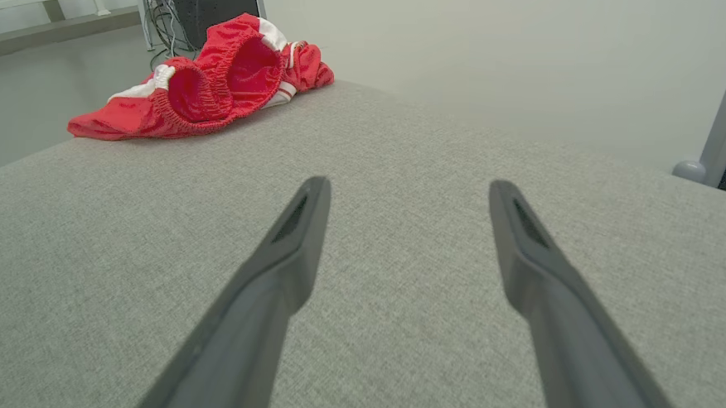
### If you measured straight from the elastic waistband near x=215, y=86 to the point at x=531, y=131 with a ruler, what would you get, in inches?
My estimate is 19.3 in.

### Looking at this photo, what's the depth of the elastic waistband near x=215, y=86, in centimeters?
It's 41.8 cm away.

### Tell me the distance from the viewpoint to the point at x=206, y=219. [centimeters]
It's roughly 29.3 cm from the lens.

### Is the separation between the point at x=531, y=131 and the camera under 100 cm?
Yes

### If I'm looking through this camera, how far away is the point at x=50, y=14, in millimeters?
The depth is 2250 mm.

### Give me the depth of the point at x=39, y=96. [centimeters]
195.3 cm or so.

